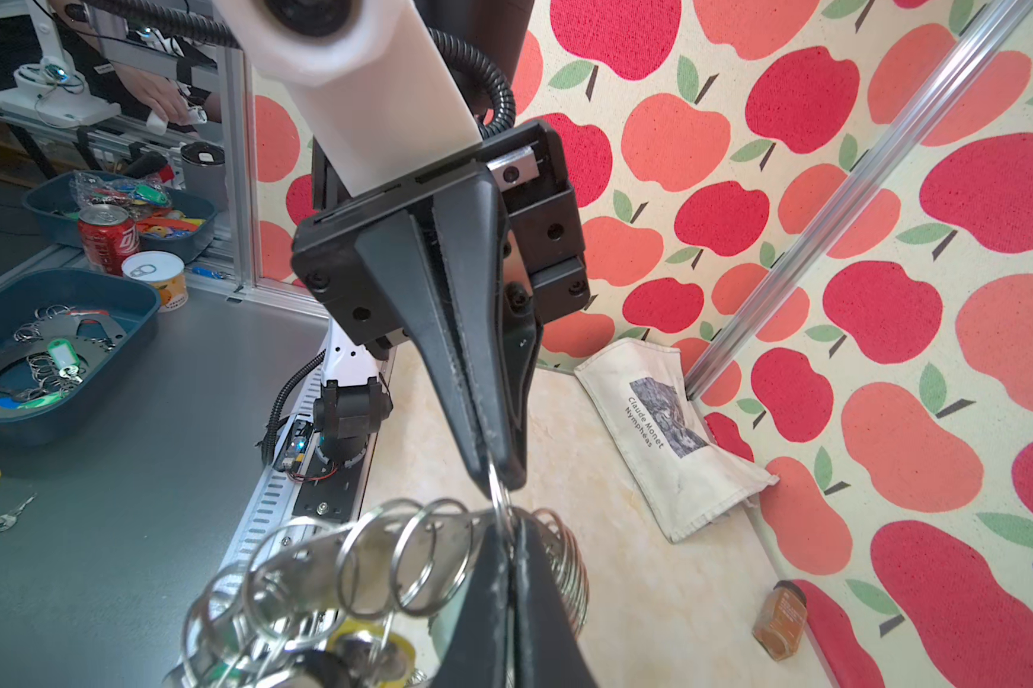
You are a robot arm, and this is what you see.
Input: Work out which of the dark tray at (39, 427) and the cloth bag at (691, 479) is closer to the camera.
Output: the dark tray
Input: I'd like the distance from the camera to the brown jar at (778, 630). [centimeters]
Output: around 57.0 cm
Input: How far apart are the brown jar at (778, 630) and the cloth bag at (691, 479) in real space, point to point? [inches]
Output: around 8.3 in
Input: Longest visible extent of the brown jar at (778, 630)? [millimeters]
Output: around 107 mm
